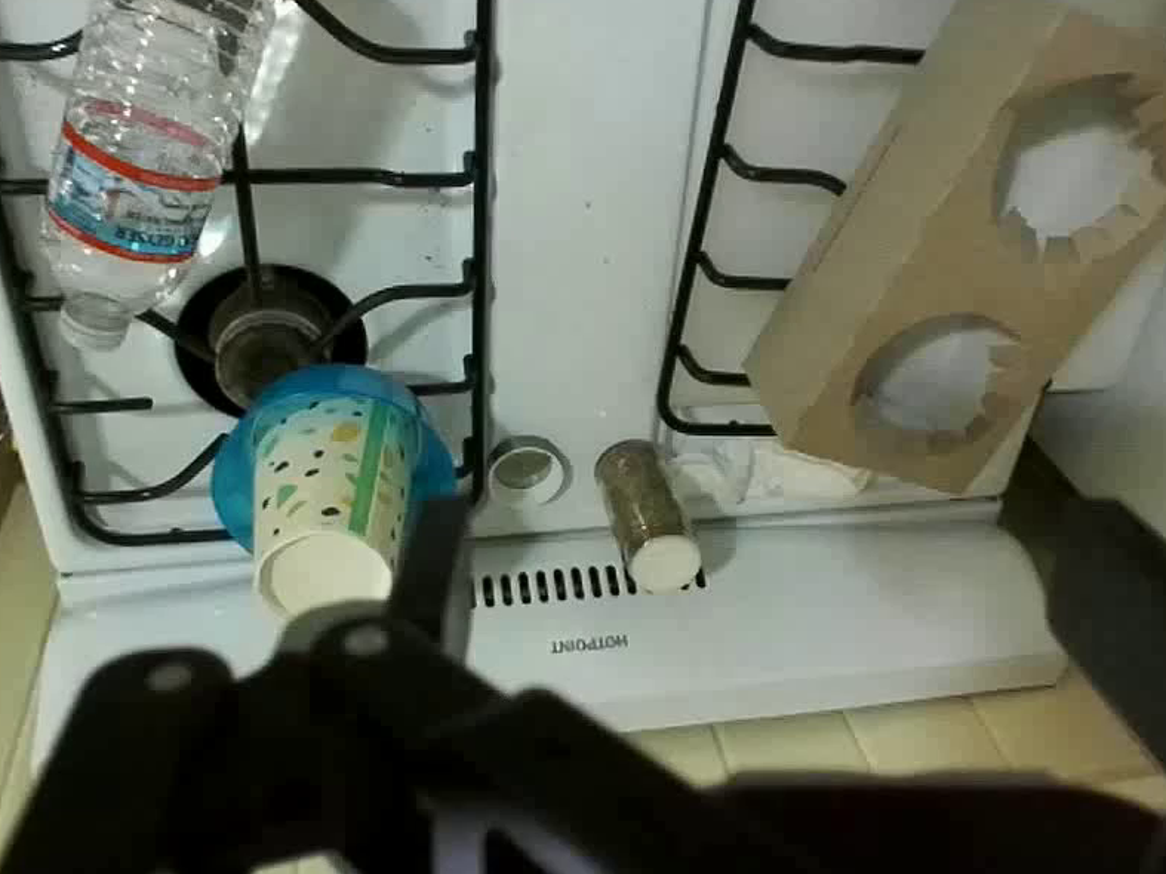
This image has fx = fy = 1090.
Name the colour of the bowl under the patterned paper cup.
Blue

Jaw opening for the spice jar located at 643,505 (cm)? Number only.
4.0

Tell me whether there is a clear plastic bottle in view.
Yes, a clear plastic bottle is lying at the upper left.

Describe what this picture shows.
A view from above a white gas stove with black grates, holding a plastic water bottle, a patterned paper cup with a blue item, small jars and a cardboard piece with two holes, with dark gripper parts in the foreground.

